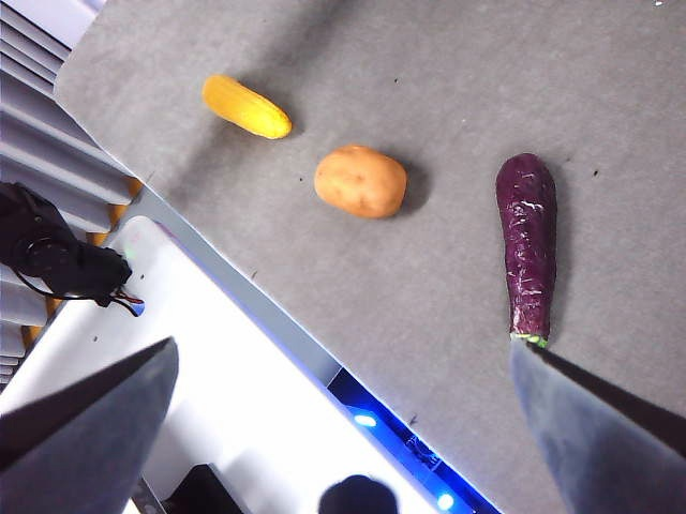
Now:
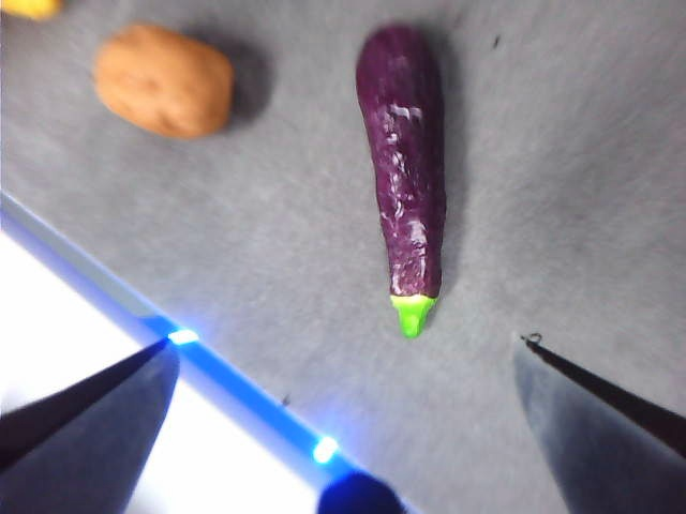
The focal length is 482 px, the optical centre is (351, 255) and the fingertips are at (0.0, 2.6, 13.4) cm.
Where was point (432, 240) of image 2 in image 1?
[545, 295]
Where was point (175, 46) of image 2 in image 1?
[377, 158]
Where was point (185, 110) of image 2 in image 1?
[378, 196]
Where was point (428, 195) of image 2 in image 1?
[544, 261]
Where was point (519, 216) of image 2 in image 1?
[611, 290]
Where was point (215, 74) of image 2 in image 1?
[399, 176]
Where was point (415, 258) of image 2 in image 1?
[532, 306]
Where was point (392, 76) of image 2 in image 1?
[524, 183]
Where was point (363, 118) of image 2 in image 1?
[499, 210]
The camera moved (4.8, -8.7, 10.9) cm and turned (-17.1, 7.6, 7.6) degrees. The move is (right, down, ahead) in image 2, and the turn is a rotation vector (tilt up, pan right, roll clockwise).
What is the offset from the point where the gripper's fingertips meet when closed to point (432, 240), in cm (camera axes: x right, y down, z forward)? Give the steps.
Match in image 1: (545, 295)
Lens distortion: small
Corrected for the turn = (545, 295) rotated by (17.1, -7.6, -7.6) degrees = (472, 129)
Parallax in y = 129 - 240 = -111 px
Pixels from centre = 129 - 255 = -126 px
Depth = (focal length · move down - pixels from centre · move ahead) / parallax = (482 · (-8.7) - (-126) · 10.9) / (-111) = (-4193.4 - (-1373.4)) / (-111) = -2820 / (-111) = 25.4 cm
Right of the camera = (x - centre x) · depth / focal length = (432 - 351) · 25.4 / 482 = 4.3 cm
Down from the camera = (y - centre y) · depth / focal length = (240 - 255) · 25.4 / 482 = -0.8 cm
From the fingertips = (right, down, depth) - fingertips = (4.3, -0.8, 25.4) - (0.0, 2.6, 13.4) = (4.3, -3.4, 12.0) cm
Between the fingers? no
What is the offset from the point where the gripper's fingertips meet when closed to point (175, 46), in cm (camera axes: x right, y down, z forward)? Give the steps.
Match in image 1: (377, 158)
Lens distortion: small
Corrected for the turn = (377, 158) rotated by (17.1, -7.6, -7.6) degrees = (287, -5)
Parallax in x = 287 - 175 = 112 px
Pixels from centre = 287 - 351 = -64 px
Depth = (focal length · move right - pixels from centre · move ahead) / parallax = (482 · 4.8 - (-64) · 10.9) / 112 = (2313.6 - (-697.6)) / 112 = 3011.2 / 112 = 26.9 cm
Right of the camera = (x - centre x) · depth / focal length = (175 - 351) · 26.9 / 482 = -9.8 cm
Down from the camera = (y - centre y) · depth / focal length = (46 - 255) · 26.9 / 482 = -11.7 cm
From the fingertips = (right, down, depth) - fingertips = (-9.8, -11.7, 26.9) - (0.0, 2.6, 13.4) = (-9.8, -14.3, 13.5) cm
Between the fingers? no
